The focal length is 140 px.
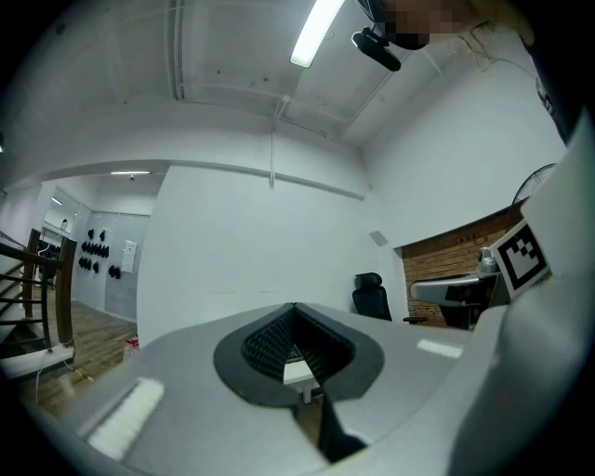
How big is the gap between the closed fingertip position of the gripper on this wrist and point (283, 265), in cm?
104.7

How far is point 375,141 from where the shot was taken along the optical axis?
183.7 centimetres

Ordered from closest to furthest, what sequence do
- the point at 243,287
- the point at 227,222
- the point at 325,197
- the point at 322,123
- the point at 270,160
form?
the point at 243,287, the point at 227,222, the point at 270,160, the point at 325,197, the point at 322,123

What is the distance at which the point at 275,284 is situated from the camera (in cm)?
106.6

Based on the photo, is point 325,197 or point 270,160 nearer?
point 270,160

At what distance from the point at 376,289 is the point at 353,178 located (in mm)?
1462

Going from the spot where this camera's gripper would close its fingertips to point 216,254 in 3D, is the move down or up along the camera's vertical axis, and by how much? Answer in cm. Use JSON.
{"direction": "down", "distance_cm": 8.5}

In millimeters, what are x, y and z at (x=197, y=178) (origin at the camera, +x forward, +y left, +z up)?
(1077, 890, 530)

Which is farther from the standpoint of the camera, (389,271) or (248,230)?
(389,271)

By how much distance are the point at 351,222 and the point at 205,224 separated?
1.495 meters

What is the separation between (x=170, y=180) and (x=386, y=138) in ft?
9.065

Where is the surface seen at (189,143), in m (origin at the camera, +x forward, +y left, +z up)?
(1.090, 1.098, 0.960)

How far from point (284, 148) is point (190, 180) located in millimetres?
1076

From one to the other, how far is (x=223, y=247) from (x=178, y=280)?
0.419 m

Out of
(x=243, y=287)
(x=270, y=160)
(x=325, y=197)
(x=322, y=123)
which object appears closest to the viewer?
(x=243, y=287)

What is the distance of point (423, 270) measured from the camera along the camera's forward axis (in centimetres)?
122.1

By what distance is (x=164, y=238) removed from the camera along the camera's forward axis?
0.843 meters

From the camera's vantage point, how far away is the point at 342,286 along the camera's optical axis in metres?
1.269

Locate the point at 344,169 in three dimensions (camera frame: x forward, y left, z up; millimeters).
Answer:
(1774, -682, 919)

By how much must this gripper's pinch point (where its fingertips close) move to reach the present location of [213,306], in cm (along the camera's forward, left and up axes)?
(74.3, 58.8, -44.8)

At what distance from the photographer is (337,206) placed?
1.566 metres

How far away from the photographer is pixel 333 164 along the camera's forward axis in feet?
5.642

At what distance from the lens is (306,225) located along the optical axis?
1333mm

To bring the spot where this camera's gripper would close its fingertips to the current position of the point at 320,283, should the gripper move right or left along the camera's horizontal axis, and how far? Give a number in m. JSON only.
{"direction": "right", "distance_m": 0.216}

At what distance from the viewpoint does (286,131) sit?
1611 mm

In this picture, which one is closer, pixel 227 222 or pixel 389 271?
pixel 227 222

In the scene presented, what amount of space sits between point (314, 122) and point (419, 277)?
2.604 meters
